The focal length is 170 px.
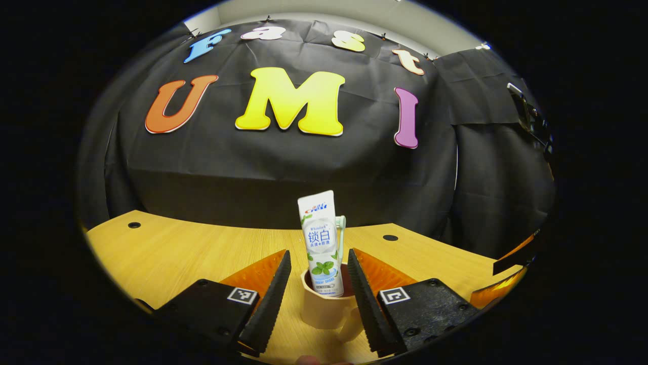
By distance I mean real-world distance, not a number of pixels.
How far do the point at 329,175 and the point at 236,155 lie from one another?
0.294 metres

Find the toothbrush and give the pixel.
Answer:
[341, 225]

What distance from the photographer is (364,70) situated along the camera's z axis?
508 mm

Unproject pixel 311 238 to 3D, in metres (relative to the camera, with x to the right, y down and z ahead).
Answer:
(-0.012, 0.057, 0.153)

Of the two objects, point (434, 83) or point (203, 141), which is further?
point (434, 83)

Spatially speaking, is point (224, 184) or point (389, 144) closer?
point (224, 184)

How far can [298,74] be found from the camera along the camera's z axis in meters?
0.442

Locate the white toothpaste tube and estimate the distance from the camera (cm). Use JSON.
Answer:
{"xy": [321, 243], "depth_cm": 14.9}

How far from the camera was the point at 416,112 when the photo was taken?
22.70 inches

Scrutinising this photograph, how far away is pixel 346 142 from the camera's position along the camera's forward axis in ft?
1.686

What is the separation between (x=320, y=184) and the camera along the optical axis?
1.655 ft

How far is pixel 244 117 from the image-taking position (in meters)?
0.414

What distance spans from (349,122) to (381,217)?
0.414 metres

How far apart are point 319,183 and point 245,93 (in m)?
0.432

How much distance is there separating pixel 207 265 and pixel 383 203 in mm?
587

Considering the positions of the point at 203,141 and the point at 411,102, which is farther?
the point at 411,102

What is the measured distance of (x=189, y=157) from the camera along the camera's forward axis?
1.190 feet

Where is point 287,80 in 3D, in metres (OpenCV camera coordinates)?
(-0.126, -0.418, 0.435)

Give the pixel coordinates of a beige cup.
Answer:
(324, 310)

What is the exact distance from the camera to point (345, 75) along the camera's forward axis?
1.595 feet
